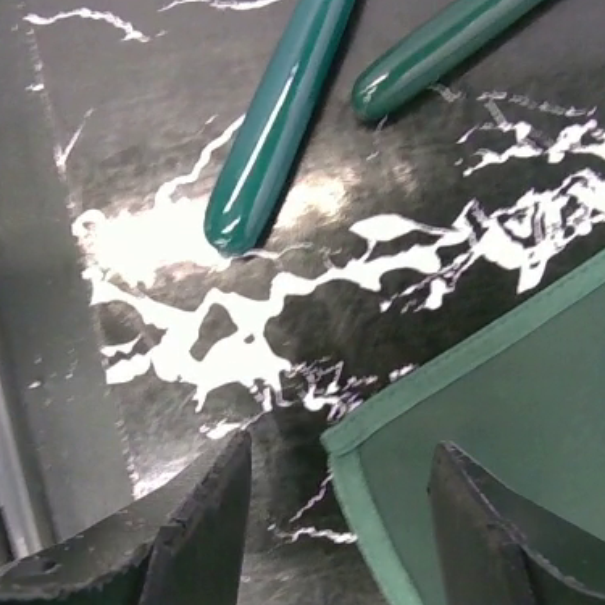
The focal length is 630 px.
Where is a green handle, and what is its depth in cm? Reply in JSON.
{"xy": [483, 15], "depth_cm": 15.8}
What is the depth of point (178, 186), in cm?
17.1
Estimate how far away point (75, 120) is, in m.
0.170
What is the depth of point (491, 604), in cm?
8.5
